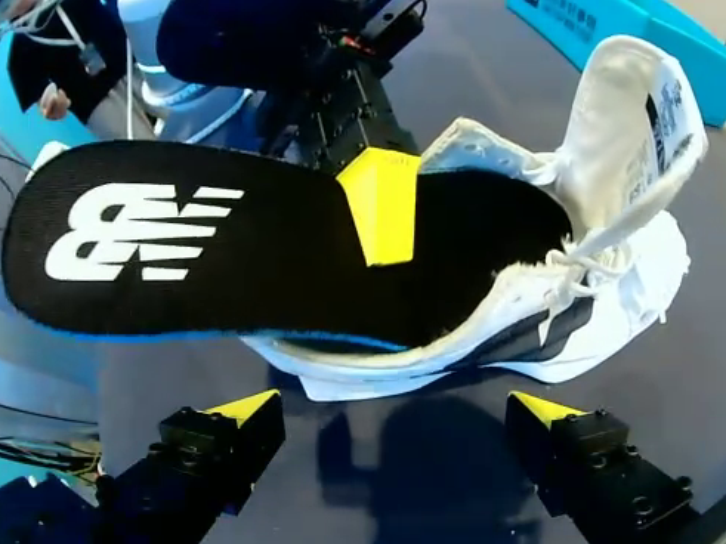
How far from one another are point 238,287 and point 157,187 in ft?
0.125

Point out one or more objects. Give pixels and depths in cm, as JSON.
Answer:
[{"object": "shoe", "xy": [567, 291], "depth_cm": 9.8}, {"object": "insole", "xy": [243, 253], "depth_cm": 8.3}]

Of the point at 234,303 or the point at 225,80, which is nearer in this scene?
the point at 234,303

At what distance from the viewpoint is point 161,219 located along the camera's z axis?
0.070 m

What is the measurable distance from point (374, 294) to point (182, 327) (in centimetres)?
6.1

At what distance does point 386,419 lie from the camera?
18.0 cm

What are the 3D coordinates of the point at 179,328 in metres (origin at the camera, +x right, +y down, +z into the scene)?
(-0.046, 0.014, 0.067)

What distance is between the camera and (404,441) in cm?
17.2

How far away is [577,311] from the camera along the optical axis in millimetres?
122

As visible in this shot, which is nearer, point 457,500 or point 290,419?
point 457,500

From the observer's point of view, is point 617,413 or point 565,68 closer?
point 617,413

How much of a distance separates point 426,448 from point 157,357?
0.794 feet

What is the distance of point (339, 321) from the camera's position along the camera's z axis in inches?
3.73

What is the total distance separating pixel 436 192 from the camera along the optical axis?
0.120 meters

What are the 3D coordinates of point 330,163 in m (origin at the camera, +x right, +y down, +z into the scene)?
(-0.013, -0.041, 0.114)

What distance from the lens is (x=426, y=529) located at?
0.144 m

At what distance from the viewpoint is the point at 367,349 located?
115 mm

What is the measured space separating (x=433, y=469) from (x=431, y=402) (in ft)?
0.144
